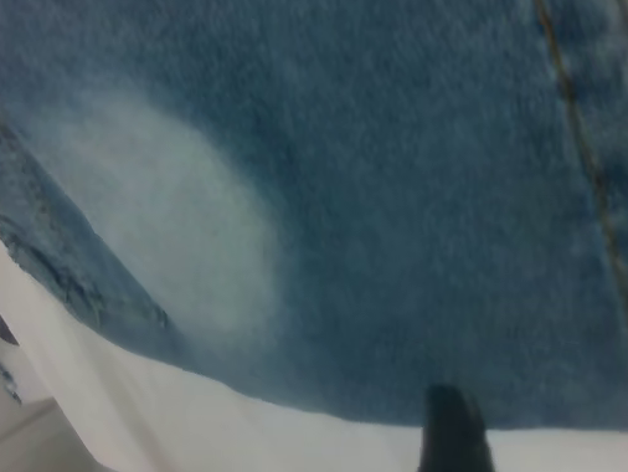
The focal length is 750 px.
[request] need distance the point at (413, 389) to the point at (124, 465)
Use centimetres. Tell me briefly.
[reply] About 57.0cm apart.
[request] Estimate the camera's range to the point at (124, 465). Use centimetres. Tell me briefly.
[reply] Depth: 71.4cm.
[request] What depth does the camera see the point at (413, 389) at? Use centimetres. Tell me briefly.
[reply] Maybe 20.9cm.
